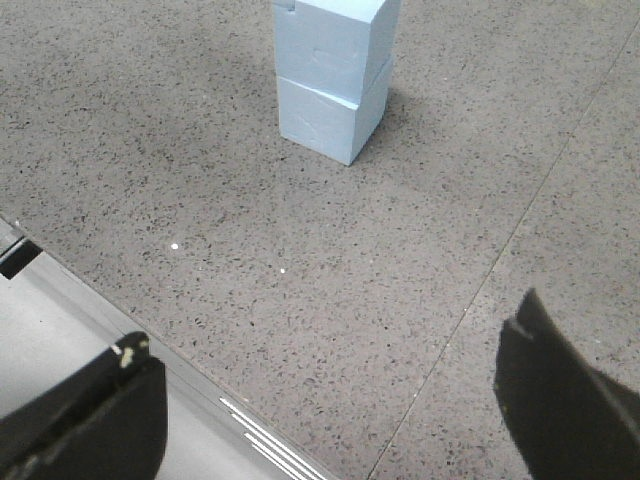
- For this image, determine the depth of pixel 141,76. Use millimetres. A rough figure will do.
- Approximately 406 millimetres.
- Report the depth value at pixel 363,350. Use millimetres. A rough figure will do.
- Approximately 293 millimetres.
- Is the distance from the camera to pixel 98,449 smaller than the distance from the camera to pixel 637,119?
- Yes.
